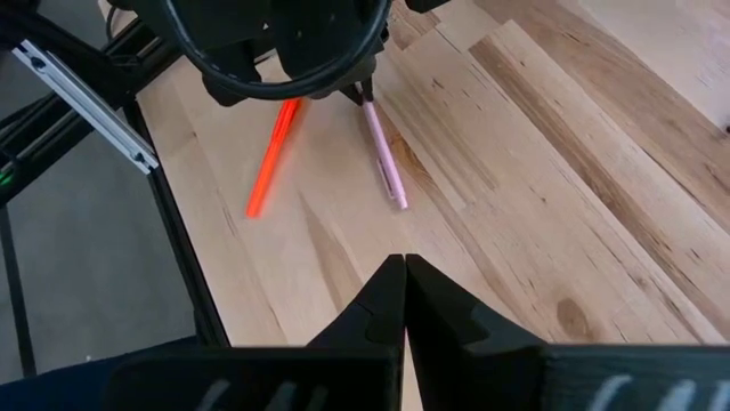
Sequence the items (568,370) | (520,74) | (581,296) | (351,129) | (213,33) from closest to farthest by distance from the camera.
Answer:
(568,370), (213,33), (581,296), (520,74), (351,129)

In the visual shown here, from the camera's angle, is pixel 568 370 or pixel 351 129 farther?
pixel 351 129

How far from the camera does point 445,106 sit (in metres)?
0.316

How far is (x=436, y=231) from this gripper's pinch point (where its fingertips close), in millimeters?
190

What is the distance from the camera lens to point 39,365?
5.056ft

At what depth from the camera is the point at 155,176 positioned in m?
0.401

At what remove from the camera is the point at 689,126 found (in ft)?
0.840

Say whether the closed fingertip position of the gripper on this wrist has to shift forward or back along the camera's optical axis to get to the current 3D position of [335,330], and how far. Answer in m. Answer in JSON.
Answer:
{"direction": "back", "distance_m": 0.046}

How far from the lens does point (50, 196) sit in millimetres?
1766

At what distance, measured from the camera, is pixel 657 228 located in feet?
0.816

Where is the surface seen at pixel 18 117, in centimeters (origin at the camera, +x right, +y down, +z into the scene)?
(-46.6, -11.8, 48.5)

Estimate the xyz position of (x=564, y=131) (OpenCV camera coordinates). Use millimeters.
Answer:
(147, -57, 281)

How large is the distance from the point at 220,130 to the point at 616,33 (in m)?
0.367

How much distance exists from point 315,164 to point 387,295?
10.91 inches

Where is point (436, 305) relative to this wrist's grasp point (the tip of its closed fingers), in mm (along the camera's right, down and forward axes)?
(2, 1, -36)

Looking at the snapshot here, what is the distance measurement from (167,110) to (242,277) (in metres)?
0.224

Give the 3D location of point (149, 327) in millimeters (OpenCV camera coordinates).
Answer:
(-852, 464, 1412)

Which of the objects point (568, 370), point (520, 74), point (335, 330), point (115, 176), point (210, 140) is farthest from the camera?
point (115, 176)

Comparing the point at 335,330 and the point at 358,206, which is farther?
the point at 358,206

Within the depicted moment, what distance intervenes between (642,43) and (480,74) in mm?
119

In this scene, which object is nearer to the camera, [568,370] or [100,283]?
[568,370]

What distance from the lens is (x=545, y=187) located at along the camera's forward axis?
277 millimetres

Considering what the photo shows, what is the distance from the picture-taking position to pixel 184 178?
1.272 feet

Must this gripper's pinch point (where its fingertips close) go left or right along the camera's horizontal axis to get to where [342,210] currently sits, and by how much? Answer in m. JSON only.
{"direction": "left", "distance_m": 0.035}

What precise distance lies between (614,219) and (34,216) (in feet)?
7.708

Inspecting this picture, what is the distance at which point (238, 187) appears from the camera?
1.192ft

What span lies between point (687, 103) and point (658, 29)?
6.3cm
